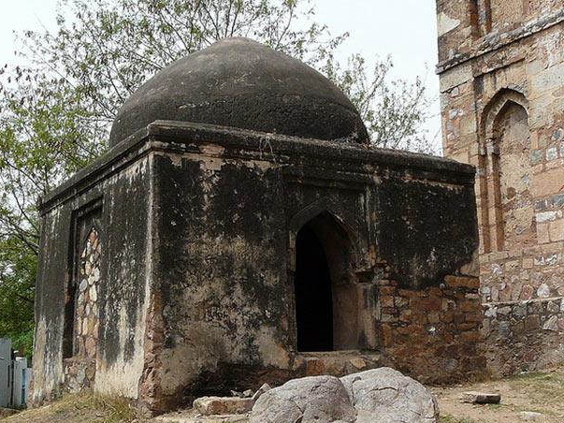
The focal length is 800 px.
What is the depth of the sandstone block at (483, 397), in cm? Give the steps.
Edges: (461, 397), (501, 399)
Real size ≈ 31.4 cm
Size in pixels = sqrt((501 - 461)^2 + (399 - 397)^2) = 40 px
Distance = focal length * real size / size in pixels = 800 * 31.4 / 40 = 628.0 cm
